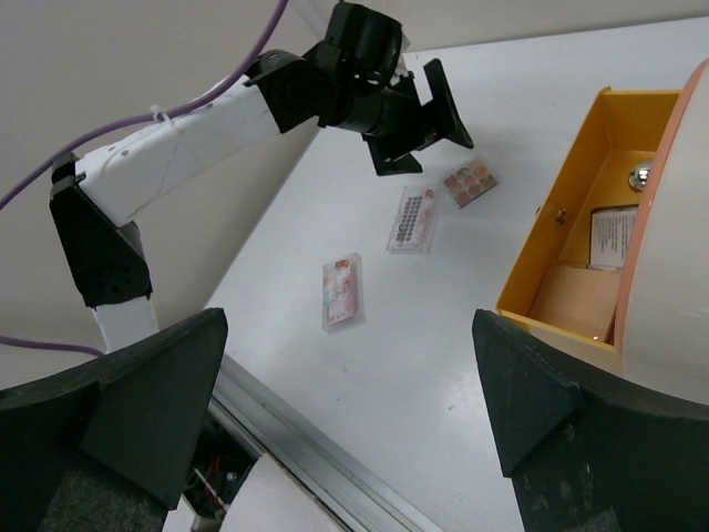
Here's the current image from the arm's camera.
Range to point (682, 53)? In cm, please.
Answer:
54.1 cm.
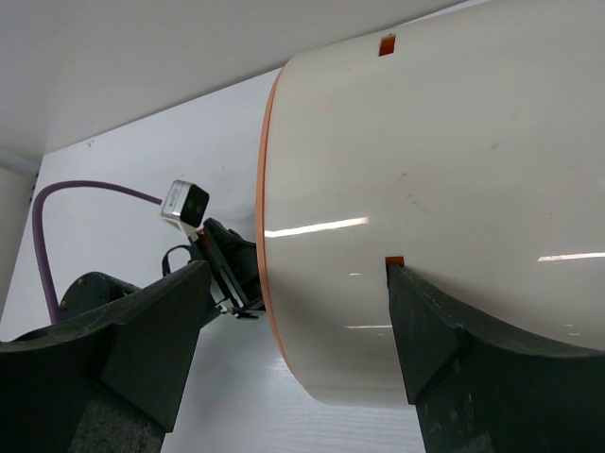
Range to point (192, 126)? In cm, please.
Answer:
60.1 cm.
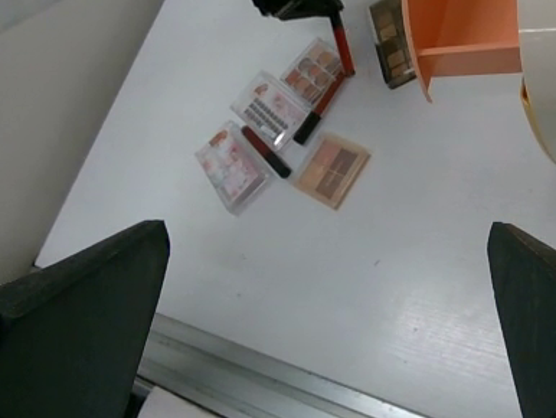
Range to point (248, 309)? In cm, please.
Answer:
59.1 cm.
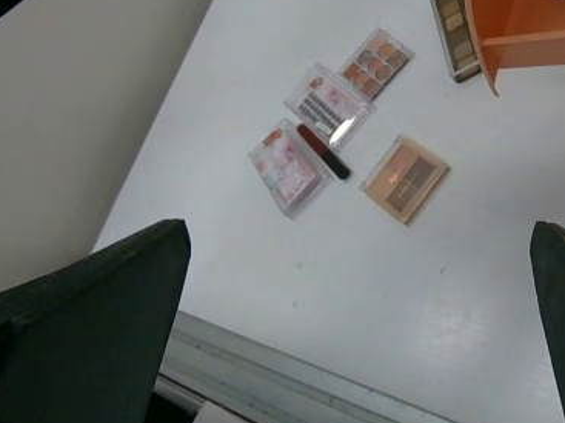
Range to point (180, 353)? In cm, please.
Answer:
69.3 cm.
